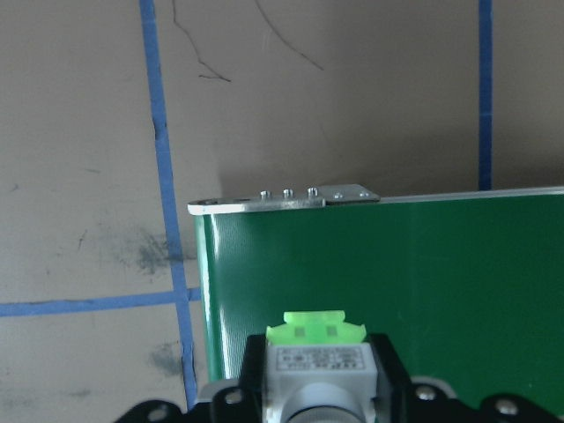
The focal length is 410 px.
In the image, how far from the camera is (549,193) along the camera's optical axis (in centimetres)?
24.7

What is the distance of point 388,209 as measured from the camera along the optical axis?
246 mm

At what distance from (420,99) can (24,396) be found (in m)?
0.394

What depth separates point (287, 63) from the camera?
29.6 cm

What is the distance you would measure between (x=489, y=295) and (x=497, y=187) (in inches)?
3.84

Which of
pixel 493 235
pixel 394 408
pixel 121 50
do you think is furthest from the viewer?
pixel 121 50

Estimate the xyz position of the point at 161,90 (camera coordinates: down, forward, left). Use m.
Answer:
(-0.087, 0.297, 0.091)

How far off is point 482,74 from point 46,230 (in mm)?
349

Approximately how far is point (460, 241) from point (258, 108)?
0.547ft

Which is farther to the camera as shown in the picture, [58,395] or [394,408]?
[58,395]

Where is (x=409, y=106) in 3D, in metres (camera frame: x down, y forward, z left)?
(-0.077, 0.304, -0.091)

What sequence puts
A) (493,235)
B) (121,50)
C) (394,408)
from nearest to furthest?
1. (394,408)
2. (493,235)
3. (121,50)

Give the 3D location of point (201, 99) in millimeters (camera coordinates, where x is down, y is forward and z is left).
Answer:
(-81, 299, 63)

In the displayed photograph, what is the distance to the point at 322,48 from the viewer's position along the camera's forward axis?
0.295 metres

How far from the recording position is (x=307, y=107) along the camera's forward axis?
0.991 feet

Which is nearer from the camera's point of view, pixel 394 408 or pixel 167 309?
pixel 394 408

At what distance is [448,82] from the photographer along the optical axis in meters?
0.302

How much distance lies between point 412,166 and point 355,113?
60 mm

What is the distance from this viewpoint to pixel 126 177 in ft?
1.003

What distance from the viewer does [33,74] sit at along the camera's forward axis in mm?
292

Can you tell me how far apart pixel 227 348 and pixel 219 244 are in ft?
0.223

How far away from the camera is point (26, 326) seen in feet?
1.055

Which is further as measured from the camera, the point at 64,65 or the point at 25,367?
the point at 25,367
